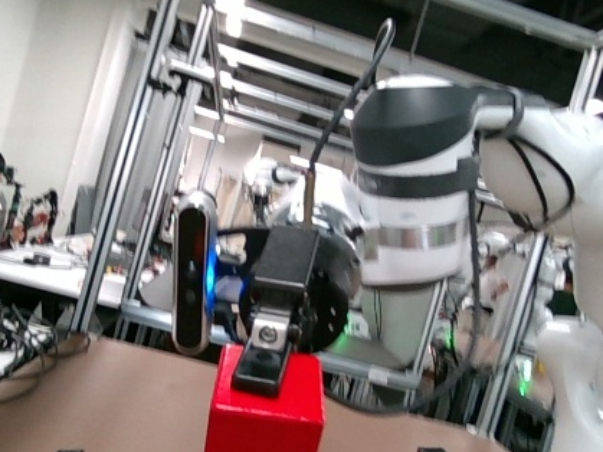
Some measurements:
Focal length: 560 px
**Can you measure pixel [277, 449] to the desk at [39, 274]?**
About 86.7 inches.

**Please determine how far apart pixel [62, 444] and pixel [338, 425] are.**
About 26.5 inches.

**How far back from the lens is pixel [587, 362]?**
About 36.0 inches.

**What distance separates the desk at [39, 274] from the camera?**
About 88.6 inches.

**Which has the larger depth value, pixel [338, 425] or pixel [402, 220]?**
Pixel [338, 425].

